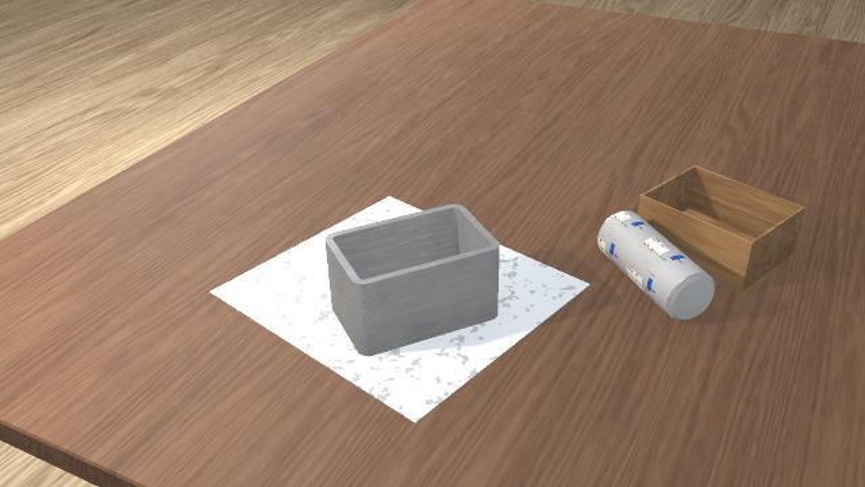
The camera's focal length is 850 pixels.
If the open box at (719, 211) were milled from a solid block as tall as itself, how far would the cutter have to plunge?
0.055 m.

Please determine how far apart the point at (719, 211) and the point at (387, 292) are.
0.426 m.

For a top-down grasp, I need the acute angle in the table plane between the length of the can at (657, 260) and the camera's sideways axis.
69°.

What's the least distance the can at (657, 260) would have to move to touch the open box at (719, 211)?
0.010 m.

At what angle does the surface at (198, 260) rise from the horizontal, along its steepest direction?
0°.

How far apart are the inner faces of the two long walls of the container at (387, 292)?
0.079 m.

